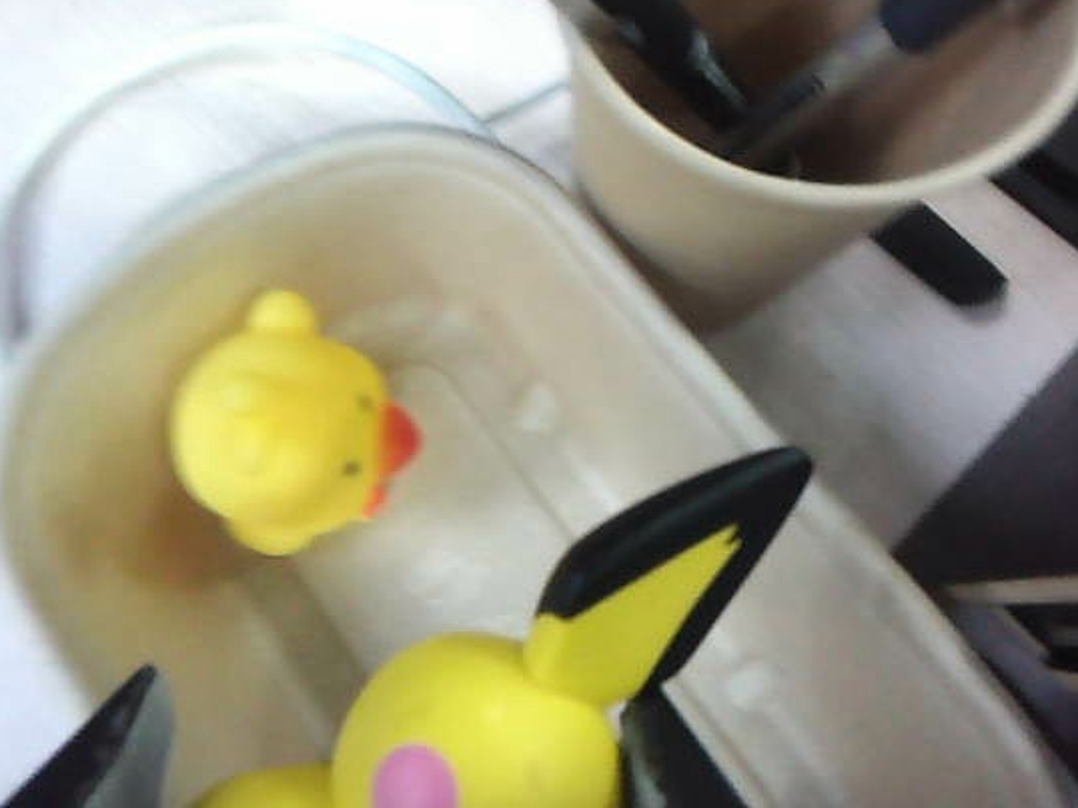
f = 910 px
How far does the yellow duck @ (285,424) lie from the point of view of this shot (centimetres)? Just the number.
14.5
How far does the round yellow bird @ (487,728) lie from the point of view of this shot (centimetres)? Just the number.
7.8
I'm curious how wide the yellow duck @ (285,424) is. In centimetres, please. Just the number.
4.2
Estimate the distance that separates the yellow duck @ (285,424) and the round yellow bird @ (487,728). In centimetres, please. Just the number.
7.6
